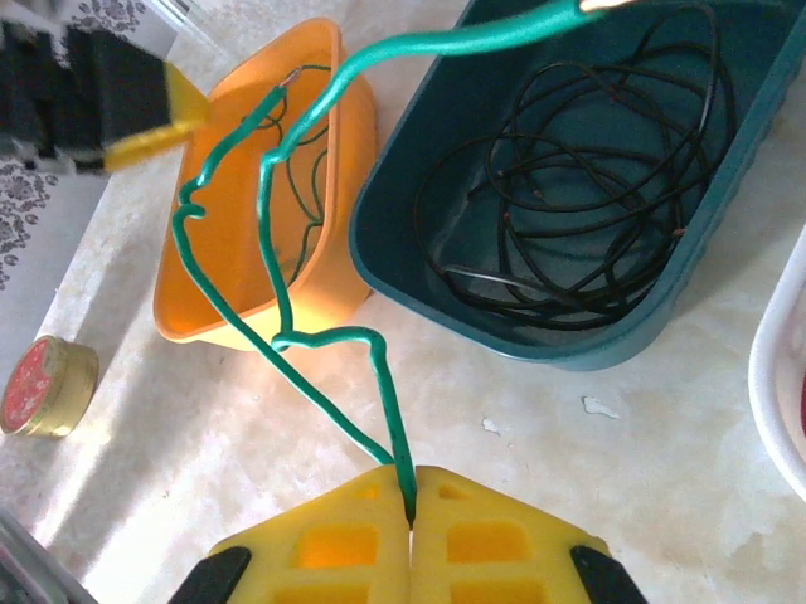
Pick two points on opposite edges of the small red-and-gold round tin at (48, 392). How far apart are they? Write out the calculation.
Real span ≈ 9.0 cm
Opposite edges: (32, 435), (69, 342)
Span in the image = √((69 − 32)² + (435 − 342)²) = 100 px
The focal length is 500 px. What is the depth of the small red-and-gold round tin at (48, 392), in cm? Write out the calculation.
Depth = focal length × real span ÷ span in the image = 500 × 9.0 ÷ 100 = 45.0 cm
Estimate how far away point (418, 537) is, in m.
0.066
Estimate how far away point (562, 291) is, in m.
0.246
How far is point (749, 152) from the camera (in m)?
0.171
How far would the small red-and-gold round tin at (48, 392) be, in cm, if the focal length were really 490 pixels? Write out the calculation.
Depth = focal length × real span ÷ span in the image = 490 × 9.0 ÷ 100 = 44.1 cm
